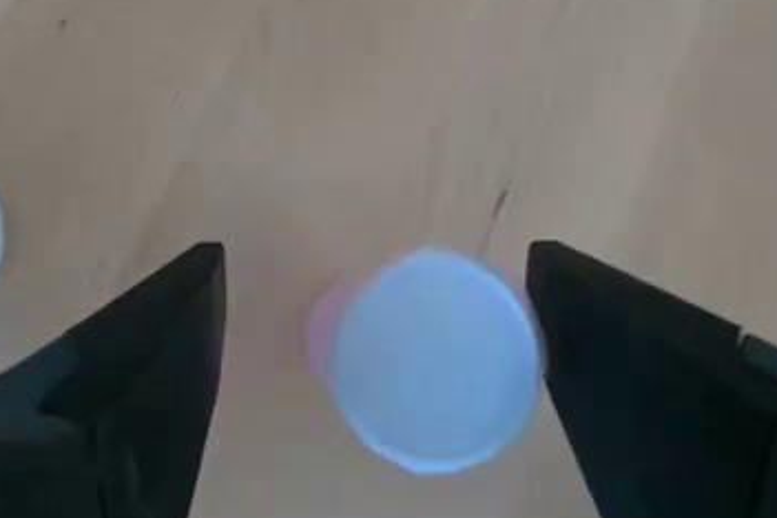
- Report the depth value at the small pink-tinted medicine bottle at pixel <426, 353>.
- 86 mm
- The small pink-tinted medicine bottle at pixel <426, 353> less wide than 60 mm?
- yep
